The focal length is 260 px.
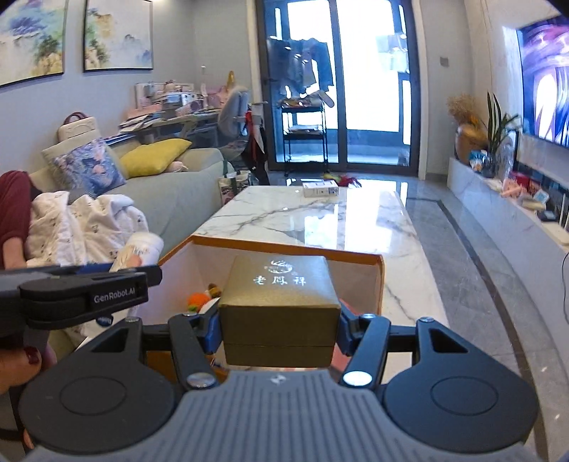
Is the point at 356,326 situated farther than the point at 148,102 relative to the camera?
No

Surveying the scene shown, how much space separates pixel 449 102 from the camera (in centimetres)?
180.5

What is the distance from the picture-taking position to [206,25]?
2191mm

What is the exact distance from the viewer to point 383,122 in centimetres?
252.5

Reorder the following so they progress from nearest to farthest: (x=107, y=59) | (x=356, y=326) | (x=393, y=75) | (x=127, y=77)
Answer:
(x=356, y=326)
(x=107, y=59)
(x=127, y=77)
(x=393, y=75)

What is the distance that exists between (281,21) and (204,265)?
3049mm

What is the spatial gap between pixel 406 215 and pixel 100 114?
80.38 inches

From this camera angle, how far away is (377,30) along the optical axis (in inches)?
79.35

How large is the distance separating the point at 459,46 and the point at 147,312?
9.877 ft

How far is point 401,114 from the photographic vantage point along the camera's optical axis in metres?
2.421

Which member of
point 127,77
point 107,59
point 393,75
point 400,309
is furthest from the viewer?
point 393,75

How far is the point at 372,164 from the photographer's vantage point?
265.3 centimetres

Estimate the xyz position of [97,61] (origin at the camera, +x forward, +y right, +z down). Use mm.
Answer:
(1271, -1343, -1310)

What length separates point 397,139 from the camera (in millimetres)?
2599

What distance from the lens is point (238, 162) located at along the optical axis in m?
1.936

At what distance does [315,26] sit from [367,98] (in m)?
1.005

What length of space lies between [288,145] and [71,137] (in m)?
2.143

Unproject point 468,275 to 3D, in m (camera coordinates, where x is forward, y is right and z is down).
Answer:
(1.030, 0.893, 0.173)

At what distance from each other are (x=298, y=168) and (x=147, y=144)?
1.500m

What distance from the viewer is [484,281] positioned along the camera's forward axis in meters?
0.970

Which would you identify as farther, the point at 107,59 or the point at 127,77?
the point at 127,77

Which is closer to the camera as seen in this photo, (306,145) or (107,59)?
(107,59)

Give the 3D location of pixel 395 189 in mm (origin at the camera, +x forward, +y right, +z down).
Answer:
(2177, 1023, -443)
